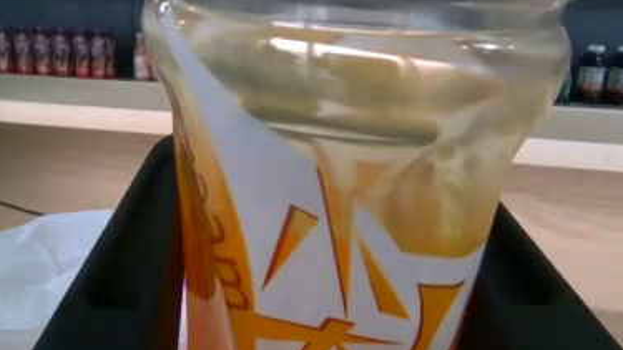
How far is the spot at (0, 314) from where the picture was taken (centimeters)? approximately 22.5 cm
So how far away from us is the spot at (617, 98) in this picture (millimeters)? approximately 1491 mm
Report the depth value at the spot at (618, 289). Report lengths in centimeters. approximately 47.4 cm
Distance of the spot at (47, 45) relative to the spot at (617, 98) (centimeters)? approximately 155.3 cm
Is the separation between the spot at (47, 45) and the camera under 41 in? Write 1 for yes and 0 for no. 0
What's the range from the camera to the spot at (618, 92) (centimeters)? approximately 147.2 cm
